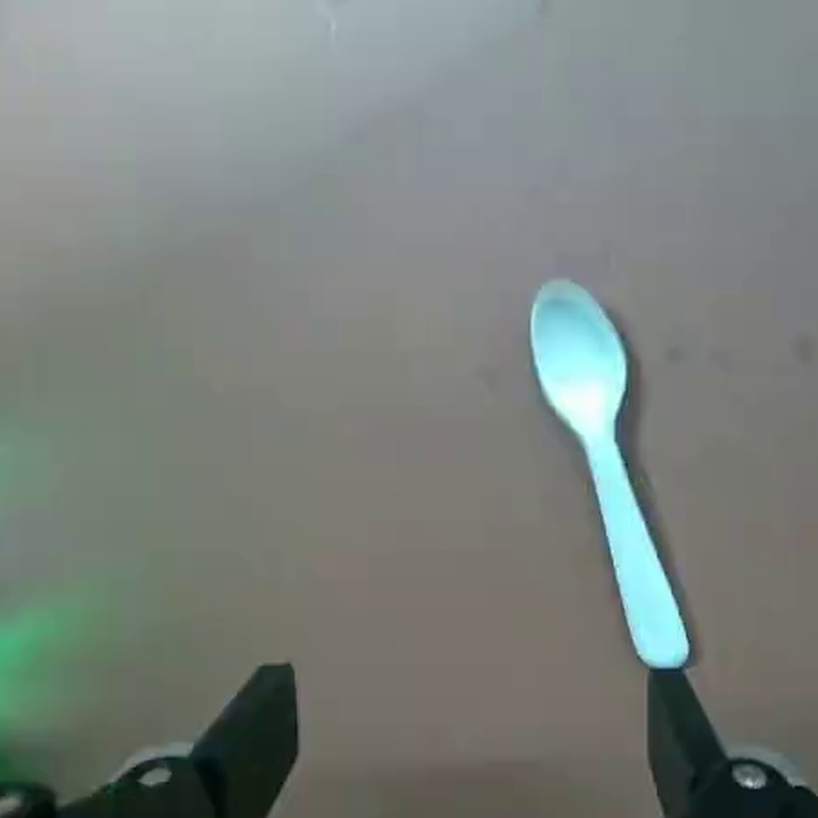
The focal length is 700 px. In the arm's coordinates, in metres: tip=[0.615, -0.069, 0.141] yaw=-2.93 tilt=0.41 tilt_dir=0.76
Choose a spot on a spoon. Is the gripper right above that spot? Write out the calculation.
Spoon: at (578, 351)
Where the gripper would land: (611, 477)
Gap right in the image ≈ -0.014 m
Gap up in the image ≈ 0.047 m
Image right, in the arm's axes = (cos(yaw), sin(yaw)) = (cos(-2.93), sin(-2.93)) = (-0.978, -0.210)
Image up, in the arm's axes = (-sin(yaw), cos(yaw)) = (0.210, -0.978)
Move = gap right * image right + gap up * image up = -0.014 * (-0.978, -0.210) + 0.047 * (0.210, -0.978) = (0.024, -0.043) m
Target = tip + move = (0.615, -0.069) + (0.024, -0.043) = (0.639, -0.112) m
Distance to move = sqrt(0.024^2 + (-0.043)^2) = 0.049 m
Lined up (within 0.02 m)? 0.049 >= 0.02, so no
